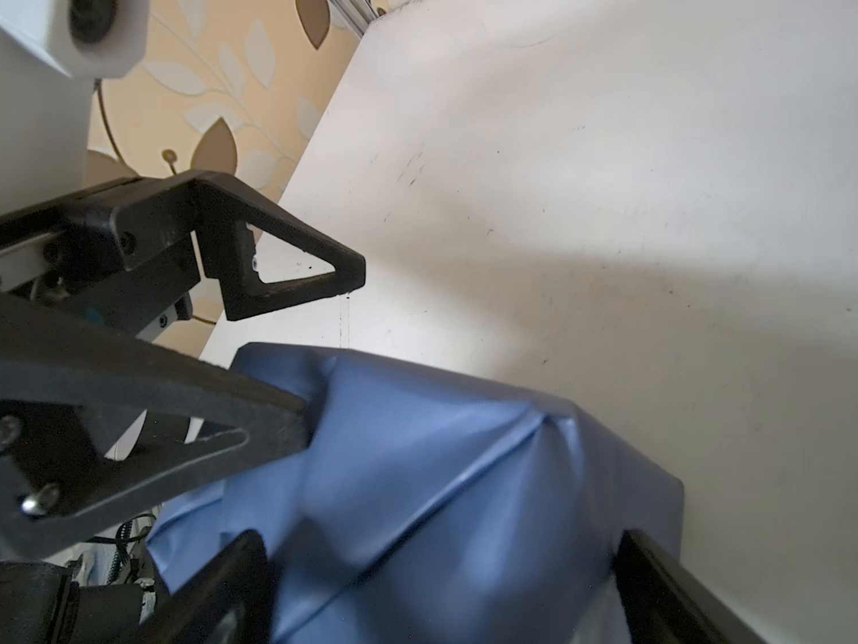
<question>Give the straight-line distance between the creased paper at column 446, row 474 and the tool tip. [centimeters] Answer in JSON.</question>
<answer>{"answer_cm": 2.3}</answer>
